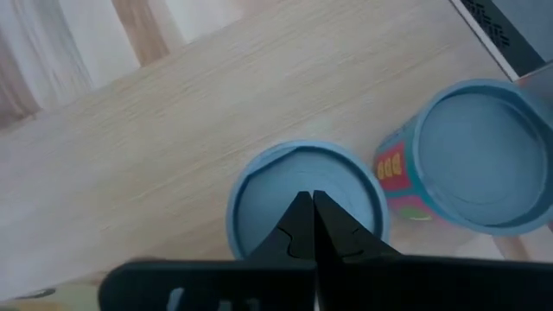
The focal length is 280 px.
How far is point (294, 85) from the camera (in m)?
0.18
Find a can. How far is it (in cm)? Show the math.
Location: (461, 163)
Opposite edges: (463, 82), (463, 225)
Span in pixels = 225 - 82 = 143 px
Physical span ≈ 5.8 cm
Depth = focal length * physical span / span in pixels = 280 * 5.8 / 143 = 11.4 cm
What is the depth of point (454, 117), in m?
0.12
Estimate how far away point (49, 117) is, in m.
0.18
